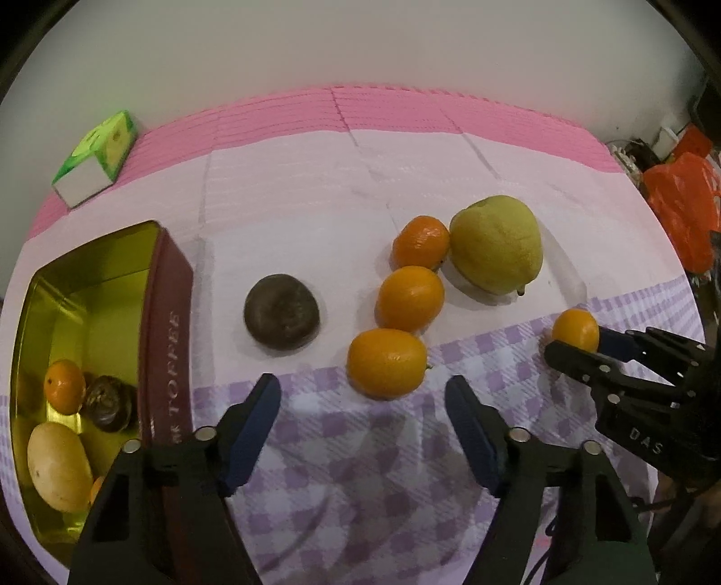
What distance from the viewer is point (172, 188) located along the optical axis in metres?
0.210

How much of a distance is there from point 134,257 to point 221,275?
0.074 metres

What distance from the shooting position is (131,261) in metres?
0.152

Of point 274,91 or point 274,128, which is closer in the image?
point 274,128

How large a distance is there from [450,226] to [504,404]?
0.390ft

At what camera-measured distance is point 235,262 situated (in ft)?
0.582

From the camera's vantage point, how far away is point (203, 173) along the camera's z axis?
0.219 m

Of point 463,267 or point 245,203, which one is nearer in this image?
point 463,267

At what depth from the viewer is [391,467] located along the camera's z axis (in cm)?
13.0

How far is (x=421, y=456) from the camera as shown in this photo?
13.3 centimetres

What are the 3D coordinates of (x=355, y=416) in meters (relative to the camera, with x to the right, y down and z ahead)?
(-0.003, 0.059, 0.141)

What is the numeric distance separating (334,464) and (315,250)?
0.136m

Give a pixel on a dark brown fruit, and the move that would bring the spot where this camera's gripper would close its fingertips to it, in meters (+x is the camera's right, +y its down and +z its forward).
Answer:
(282, 312), offset (-0.040, -0.031, 0.009)

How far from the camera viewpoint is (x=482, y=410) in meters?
0.084

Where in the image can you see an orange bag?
(683,205)

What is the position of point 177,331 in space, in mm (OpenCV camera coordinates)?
(-108, 15, 137)

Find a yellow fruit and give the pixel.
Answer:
[59, 466]

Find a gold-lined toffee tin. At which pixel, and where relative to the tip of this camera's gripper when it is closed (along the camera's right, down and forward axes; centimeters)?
[165, 324], offset (-10.6, -2.4, -0.8)

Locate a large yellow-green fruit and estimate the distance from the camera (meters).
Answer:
(497, 244), 0.142 meters

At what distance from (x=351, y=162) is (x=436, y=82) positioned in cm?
28.0

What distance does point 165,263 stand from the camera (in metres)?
0.130

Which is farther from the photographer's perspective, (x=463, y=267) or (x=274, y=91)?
(x=274, y=91)
